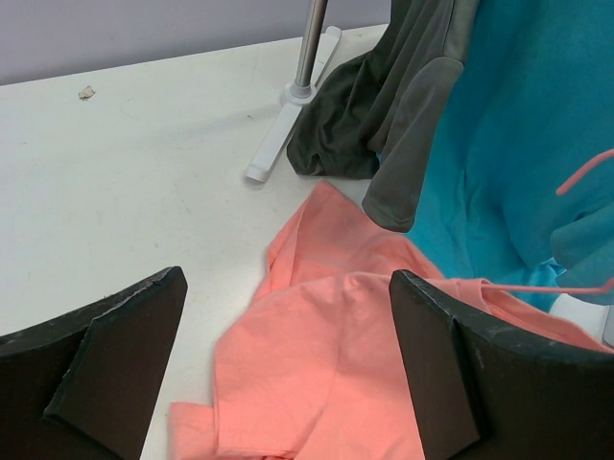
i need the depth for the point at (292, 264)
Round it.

19 inches

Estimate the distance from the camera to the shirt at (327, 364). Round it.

17 inches

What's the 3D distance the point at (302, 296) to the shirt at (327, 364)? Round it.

3 inches

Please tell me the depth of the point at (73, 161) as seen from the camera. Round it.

21 inches

